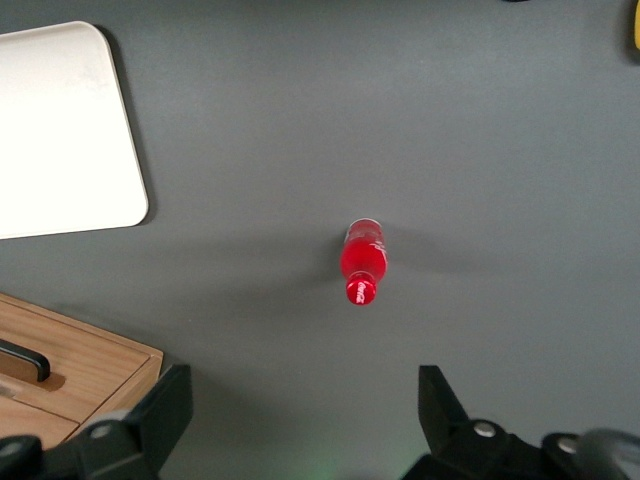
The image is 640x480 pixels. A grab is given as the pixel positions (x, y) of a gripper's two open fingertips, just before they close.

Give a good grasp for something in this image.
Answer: [[336, 278], [386, 281]]

